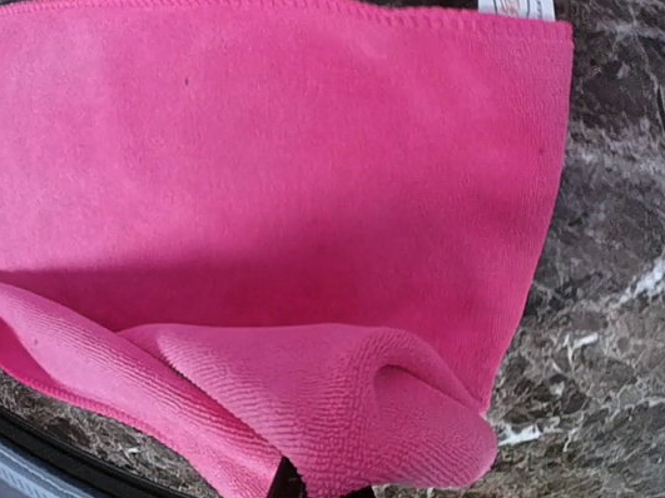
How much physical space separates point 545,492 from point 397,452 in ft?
0.538

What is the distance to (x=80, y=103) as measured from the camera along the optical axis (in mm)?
149

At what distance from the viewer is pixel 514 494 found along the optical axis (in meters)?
0.186

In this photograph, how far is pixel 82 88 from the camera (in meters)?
0.146

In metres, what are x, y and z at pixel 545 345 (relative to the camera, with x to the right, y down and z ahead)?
(0.086, 0.039, 0.155)

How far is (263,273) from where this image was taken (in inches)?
6.13

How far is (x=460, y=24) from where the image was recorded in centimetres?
11.7

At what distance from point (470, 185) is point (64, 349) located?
0.180 metres

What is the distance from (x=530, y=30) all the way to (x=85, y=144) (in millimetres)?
172

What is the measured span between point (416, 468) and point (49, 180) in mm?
183

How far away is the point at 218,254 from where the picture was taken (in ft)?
0.517

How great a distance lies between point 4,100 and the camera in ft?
0.504

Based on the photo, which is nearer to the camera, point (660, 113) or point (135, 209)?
point (660, 113)

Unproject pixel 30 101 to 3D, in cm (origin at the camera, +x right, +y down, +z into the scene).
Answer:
(-13.5, -6.6, 15.2)

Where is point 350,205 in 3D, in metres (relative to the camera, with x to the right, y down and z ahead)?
(0.006, -0.014, 0.143)

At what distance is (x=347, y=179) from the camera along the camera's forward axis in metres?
0.140

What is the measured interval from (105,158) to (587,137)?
0.182 meters

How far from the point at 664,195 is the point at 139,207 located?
0.203 meters

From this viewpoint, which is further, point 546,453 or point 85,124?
point 546,453

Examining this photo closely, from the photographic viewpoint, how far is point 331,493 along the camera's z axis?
2.88 inches

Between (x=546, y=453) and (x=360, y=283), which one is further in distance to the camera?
(x=546, y=453)
